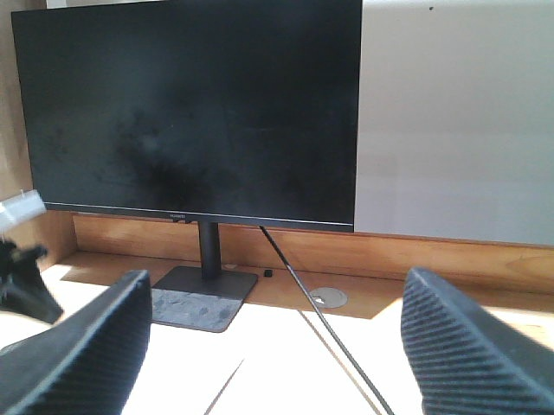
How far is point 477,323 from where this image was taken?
0.283 ft

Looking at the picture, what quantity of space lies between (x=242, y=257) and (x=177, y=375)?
1.070 ft

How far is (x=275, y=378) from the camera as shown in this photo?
0.541 m

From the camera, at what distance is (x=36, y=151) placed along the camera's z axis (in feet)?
2.318

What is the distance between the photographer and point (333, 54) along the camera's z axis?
547 mm

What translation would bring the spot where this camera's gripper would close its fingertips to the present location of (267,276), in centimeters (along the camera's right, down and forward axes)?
(-1.8, 12.9, 68.5)

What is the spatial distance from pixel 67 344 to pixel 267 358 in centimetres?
53.9

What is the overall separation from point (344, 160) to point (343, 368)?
275 mm

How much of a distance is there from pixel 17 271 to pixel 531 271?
2.510 ft

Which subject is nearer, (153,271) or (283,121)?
(283,121)

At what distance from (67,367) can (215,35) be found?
56.8cm

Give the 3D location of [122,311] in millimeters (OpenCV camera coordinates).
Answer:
(-33, 26, 91)

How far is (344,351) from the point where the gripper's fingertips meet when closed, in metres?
0.441

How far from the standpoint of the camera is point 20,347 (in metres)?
0.082

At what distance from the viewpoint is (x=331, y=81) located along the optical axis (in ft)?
1.820

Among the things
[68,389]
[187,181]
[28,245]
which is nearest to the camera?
[68,389]

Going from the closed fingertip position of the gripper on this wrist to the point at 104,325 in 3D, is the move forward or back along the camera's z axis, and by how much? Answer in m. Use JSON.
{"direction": "back", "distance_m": 0.035}

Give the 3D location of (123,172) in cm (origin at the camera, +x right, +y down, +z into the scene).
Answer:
(-24.2, -3.2, 67.1)

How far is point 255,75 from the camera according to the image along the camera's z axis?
1.901ft

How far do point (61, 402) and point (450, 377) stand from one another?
71mm

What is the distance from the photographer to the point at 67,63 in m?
0.654

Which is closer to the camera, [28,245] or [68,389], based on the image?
[68,389]

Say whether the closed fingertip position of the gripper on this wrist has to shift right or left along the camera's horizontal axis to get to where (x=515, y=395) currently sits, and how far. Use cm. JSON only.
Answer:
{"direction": "right", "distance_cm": 3.5}

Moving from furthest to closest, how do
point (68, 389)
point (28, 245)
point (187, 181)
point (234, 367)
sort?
point (28, 245) → point (187, 181) → point (234, 367) → point (68, 389)

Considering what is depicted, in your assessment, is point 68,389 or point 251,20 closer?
point 68,389

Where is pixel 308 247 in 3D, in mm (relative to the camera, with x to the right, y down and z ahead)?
(60, 106, 811)

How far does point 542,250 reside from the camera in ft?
2.342
